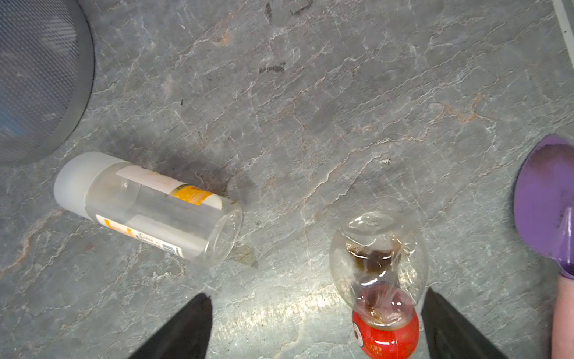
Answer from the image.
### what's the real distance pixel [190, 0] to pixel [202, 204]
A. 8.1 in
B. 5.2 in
A

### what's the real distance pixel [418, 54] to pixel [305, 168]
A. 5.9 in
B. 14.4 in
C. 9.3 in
A

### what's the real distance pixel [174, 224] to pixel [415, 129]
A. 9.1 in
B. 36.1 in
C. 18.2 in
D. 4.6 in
A

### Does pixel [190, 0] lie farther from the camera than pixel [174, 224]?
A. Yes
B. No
A

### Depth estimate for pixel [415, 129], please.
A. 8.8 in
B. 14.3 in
A

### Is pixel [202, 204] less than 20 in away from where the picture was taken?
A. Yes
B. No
A

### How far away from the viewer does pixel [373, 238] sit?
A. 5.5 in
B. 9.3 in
B

